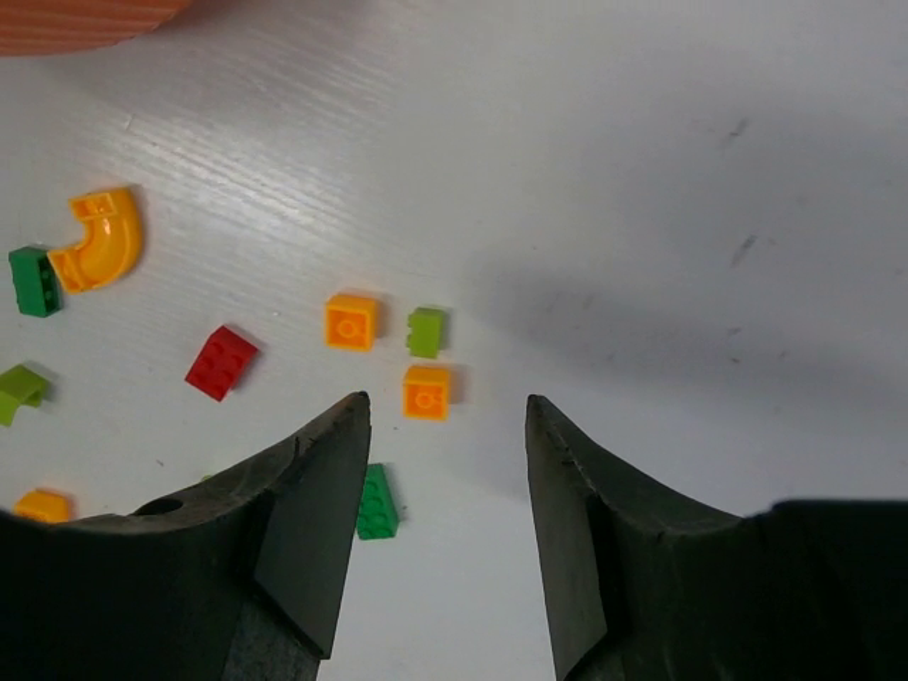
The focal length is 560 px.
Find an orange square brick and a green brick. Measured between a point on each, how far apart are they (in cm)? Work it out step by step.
Orange square brick: pixel (427, 383), depth ≈ 19.8 cm
Green brick: pixel (33, 273), depth ≈ 19.5 cm
Gap in the image plane ≈ 14.5 cm
Depth gap = 19.8 - 19.5 = 0.3 cm
Distance = sqrt(gap in the image plane^2 + depth gap^2) = sqrt(14.5^2 + 0.3^2) = 14.5 cm
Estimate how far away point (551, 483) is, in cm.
9.9
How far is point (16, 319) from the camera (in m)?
0.21
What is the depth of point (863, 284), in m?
0.18
